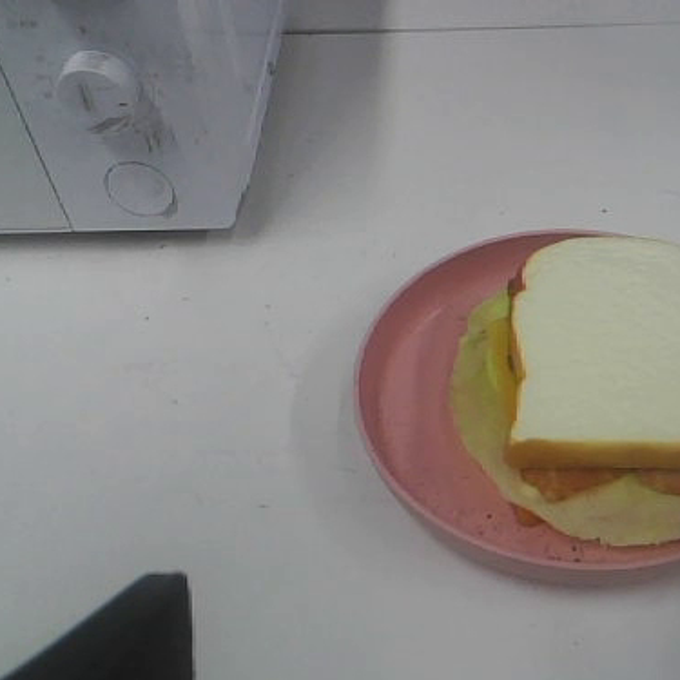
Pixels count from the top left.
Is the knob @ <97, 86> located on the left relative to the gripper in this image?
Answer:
Yes
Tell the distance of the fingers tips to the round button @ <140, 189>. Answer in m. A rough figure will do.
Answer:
0.44 metres
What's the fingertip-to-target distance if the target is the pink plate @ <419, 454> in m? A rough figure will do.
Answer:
0.31 metres
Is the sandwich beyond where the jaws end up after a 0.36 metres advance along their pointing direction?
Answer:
No
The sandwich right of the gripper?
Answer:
Yes
